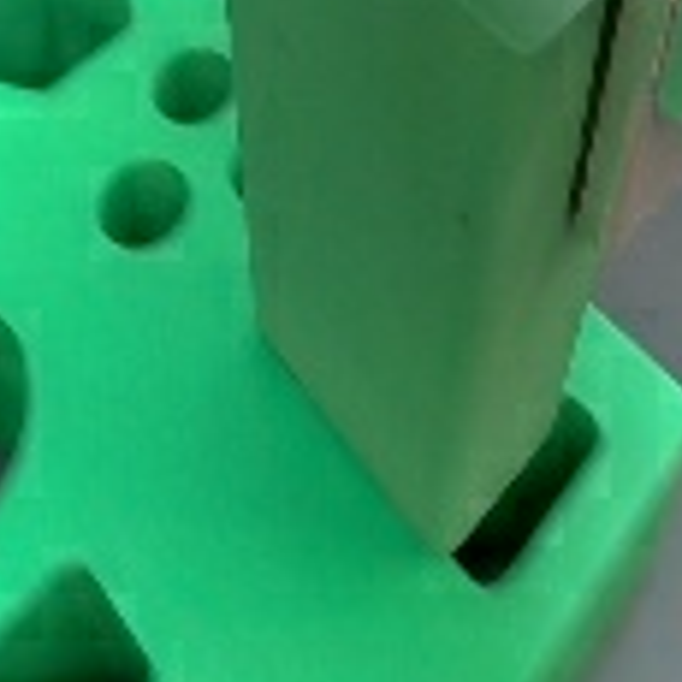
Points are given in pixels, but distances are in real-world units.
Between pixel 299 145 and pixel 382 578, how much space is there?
67 mm

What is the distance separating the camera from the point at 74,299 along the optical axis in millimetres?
212

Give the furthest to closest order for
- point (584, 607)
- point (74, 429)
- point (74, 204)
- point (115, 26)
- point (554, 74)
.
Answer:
1. point (115, 26)
2. point (74, 204)
3. point (74, 429)
4. point (584, 607)
5. point (554, 74)

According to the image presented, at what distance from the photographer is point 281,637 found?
17.6 centimetres

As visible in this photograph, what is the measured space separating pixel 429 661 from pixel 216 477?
0.050 metres

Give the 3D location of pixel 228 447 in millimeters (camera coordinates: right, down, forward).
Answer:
(-23, 16, 194)

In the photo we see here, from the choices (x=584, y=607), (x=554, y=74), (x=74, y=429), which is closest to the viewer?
(x=554, y=74)

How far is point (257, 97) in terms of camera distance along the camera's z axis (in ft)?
0.492

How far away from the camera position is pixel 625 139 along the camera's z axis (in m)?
0.113

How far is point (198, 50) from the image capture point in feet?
0.816

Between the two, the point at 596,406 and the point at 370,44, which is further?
the point at 596,406

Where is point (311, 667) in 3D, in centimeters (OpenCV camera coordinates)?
(-0.5, 4.4, 17.3)

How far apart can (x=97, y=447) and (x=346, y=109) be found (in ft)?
0.297

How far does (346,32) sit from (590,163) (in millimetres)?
35

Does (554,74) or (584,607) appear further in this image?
(584,607)

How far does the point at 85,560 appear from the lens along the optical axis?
0.184 meters

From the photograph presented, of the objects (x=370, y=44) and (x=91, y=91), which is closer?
(x=370, y=44)

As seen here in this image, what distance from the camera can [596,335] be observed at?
20.3 centimetres

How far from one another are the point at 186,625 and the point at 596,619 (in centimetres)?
8.2

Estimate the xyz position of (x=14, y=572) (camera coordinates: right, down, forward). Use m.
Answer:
(-0.061, 0.032, 0.183)

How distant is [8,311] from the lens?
0.211m

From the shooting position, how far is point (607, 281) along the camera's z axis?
27.0 centimetres

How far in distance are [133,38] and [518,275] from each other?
0.156 m
